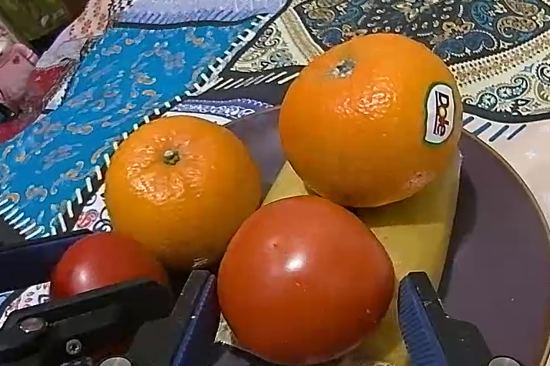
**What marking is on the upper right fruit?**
It has a white sticker with a green edge and the word Dole in red.

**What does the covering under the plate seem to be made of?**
It seems to be made of fabric.

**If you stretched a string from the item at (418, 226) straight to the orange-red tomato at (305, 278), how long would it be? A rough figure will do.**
They're about 60 mm apart.

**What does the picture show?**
A gripper is positioned around a tomato beside two orange citrus fruits, another red fruit and something yellow, with a dark plate on a colorful patterned cloth.

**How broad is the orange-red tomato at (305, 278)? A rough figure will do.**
45 mm

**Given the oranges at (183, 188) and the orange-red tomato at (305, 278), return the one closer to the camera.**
The orange-red tomato is closer to the camera.

